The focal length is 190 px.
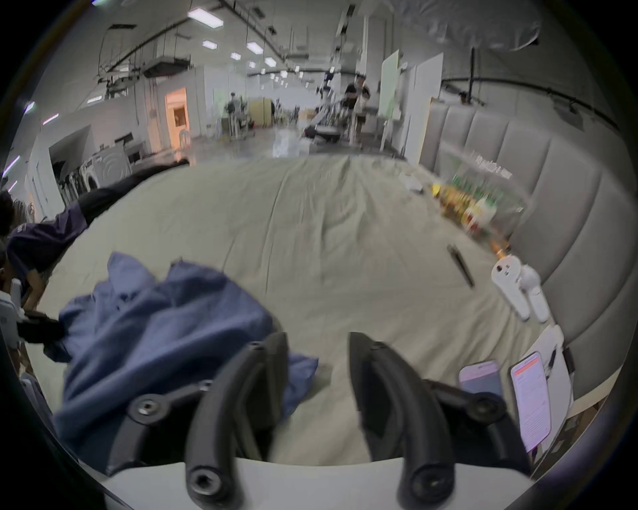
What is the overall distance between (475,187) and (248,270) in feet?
1.524

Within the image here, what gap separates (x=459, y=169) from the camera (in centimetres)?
30.7

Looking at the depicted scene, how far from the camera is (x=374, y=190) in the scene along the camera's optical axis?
49.7 cm

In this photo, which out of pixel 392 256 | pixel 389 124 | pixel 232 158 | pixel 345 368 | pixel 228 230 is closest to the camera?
pixel 345 368

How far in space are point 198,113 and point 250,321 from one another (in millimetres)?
7567

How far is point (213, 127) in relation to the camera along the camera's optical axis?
4.729 metres

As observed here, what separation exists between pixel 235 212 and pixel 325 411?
1.324 feet

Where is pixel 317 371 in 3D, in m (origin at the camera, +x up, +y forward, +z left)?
(-0.122, 0.173, 0.002)

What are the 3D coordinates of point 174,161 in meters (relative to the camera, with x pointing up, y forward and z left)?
(0.702, 1.018, 1.079)

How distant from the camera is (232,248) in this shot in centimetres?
30.7

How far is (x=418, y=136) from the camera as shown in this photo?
7.095 feet

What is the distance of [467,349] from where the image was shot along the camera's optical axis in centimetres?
17.7

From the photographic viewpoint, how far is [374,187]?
0.516 m

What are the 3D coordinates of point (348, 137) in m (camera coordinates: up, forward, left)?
(2.532, 3.540, -0.627)

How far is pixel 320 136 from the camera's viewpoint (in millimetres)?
3216

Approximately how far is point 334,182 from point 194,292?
46.4 cm

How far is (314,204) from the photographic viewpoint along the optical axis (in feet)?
1.389

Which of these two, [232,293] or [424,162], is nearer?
[232,293]

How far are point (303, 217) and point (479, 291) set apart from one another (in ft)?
1.208

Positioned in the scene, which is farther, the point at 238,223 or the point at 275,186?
the point at 275,186

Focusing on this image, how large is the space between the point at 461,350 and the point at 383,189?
457 mm

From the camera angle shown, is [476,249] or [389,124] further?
[389,124]

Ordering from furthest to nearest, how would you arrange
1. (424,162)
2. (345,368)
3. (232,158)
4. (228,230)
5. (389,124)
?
(389,124) → (232,158) → (424,162) → (228,230) → (345,368)
